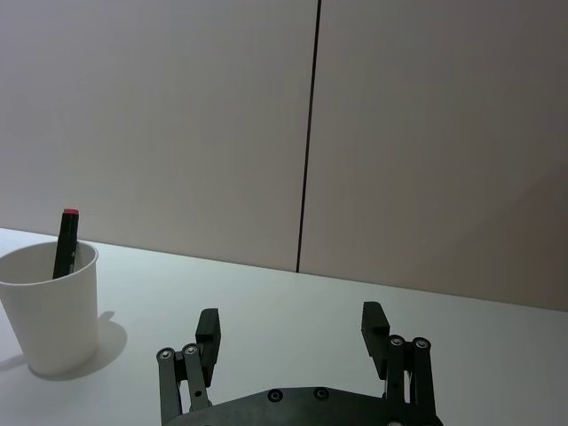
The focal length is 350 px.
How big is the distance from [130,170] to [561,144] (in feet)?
1.958

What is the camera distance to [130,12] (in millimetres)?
477

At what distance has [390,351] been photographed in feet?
0.448

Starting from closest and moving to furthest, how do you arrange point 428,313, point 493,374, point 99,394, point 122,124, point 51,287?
1. point 51,287
2. point 99,394
3. point 493,374
4. point 428,313
5. point 122,124

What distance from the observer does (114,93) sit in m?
0.523

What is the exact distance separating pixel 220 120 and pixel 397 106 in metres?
0.243

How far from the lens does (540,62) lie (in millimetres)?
389

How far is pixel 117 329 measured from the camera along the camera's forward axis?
1.361 ft

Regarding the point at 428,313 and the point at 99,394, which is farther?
the point at 428,313

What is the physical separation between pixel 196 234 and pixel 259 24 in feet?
1.077

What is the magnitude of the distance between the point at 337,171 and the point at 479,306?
278mm

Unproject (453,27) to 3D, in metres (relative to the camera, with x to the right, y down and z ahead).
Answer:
(0.198, -0.214, 0.398)

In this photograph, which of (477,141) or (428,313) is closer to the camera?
(477,141)

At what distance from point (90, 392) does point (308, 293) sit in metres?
0.288

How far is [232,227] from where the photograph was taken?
0.560 metres

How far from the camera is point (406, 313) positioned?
47.2 cm

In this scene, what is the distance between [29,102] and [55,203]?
17.2 cm

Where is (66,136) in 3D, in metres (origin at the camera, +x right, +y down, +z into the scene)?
(-0.353, -0.126, 0.566)

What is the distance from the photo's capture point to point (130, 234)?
1.992 ft

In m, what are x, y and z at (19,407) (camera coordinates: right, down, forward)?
(-0.242, 0.179, 0.319)

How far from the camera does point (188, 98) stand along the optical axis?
50.3 centimetres

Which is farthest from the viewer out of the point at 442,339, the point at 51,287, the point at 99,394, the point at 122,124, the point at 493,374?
the point at 122,124

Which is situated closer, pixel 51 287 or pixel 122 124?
pixel 51 287
